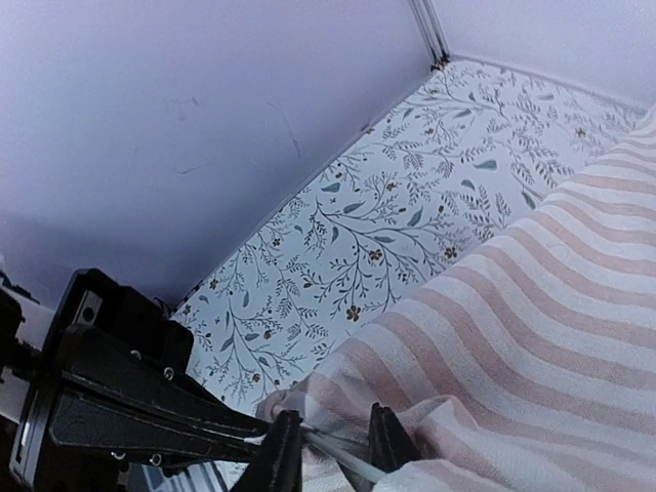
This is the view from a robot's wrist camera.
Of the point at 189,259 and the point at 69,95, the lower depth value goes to the point at 69,95.
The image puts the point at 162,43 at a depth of 387 millimeters.
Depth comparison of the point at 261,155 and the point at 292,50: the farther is the point at 261,155.
